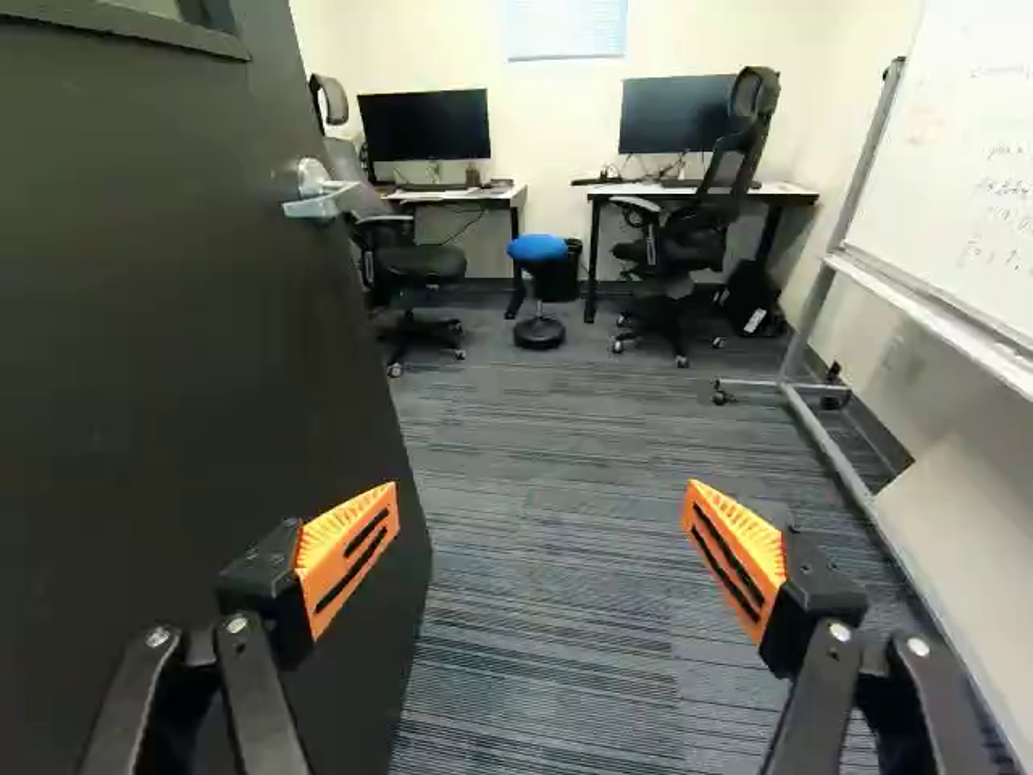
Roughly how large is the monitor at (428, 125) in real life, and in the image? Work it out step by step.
Real span ≈ 78.5 cm
Opposite edges: (365, 129), (487, 123)
Span in pixels = √((487 - 365)² + (129 - 123)²) = 122 px
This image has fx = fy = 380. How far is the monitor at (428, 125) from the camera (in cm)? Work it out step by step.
Distance = focal length × real span / span in pixels = 380 × 78.5 / 122 = 244.5 cm
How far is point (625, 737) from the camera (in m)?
0.81
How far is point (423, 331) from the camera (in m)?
2.38
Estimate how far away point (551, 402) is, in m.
1.82
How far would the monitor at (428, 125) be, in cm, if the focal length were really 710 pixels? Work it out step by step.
Distance = focal length × real span / span in pixels = 710 × 78.5 / 122 = 456.8 cm
